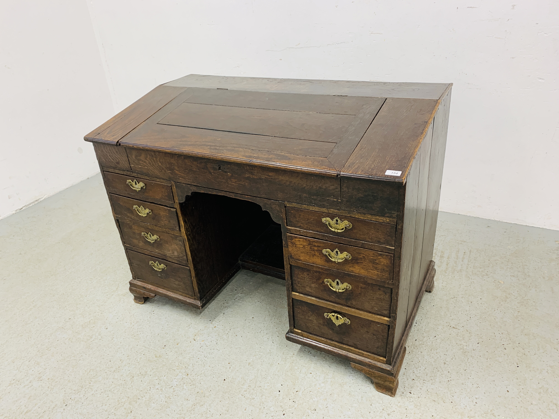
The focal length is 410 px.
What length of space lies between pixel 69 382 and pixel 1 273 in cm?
108

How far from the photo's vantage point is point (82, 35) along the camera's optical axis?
11.0 ft

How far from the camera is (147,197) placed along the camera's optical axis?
177cm

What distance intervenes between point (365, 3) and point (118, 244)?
2.11 meters

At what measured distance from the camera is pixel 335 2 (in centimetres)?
246

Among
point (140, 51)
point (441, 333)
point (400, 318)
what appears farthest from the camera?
point (140, 51)

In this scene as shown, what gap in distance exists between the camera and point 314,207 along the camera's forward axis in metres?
1.38

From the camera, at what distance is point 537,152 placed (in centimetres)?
239

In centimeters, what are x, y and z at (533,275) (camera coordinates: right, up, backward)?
(131, -34, -213)

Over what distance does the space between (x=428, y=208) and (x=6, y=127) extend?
292 cm

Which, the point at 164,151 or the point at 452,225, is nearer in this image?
the point at 164,151

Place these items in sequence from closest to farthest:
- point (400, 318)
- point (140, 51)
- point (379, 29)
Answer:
point (400, 318)
point (379, 29)
point (140, 51)

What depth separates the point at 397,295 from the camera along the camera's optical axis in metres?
1.41

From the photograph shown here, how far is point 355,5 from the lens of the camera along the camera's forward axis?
2.43 meters

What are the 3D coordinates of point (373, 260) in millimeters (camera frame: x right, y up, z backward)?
(313, -169, -1377)

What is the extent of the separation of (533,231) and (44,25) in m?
3.66

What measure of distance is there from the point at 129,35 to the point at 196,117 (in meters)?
2.05

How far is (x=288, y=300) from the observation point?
166 cm

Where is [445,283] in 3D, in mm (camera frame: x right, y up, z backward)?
(859, -384, -2141)

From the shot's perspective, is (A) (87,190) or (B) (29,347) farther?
(A) (87,190)

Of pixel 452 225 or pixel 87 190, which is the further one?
pixel 87 190

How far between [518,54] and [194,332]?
221 cm

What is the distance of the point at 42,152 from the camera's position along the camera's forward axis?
3221 millimetres
